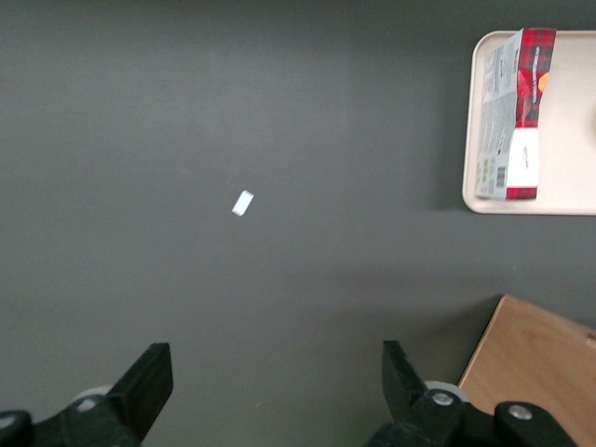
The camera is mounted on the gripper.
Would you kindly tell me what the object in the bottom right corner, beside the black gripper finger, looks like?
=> A brown wooden box or block
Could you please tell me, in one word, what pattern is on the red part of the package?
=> Plaid
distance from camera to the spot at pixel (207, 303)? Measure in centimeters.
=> 60.1
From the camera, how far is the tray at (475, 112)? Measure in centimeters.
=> 54.9
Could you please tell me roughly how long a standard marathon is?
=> A standard marathon is about 42.2 kilometres long.
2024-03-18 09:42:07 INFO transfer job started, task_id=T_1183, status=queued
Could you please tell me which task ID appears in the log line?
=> The task ID in the log line is T_1183.
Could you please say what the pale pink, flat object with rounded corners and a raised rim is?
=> A tray
